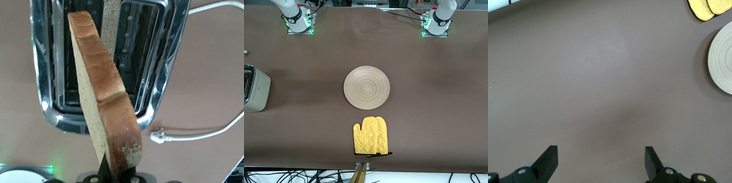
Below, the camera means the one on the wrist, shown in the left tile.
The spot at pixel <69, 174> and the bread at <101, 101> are 63.2 cm apart.
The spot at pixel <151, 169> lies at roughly 69.3 cm from the camera.
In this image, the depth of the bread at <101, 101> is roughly 11.6 cm.
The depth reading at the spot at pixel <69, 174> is 68.3 cm.
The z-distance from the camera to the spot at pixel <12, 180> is 63.9 cm.
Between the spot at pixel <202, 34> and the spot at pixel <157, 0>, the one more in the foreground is the spot at pixel <157, 0>.
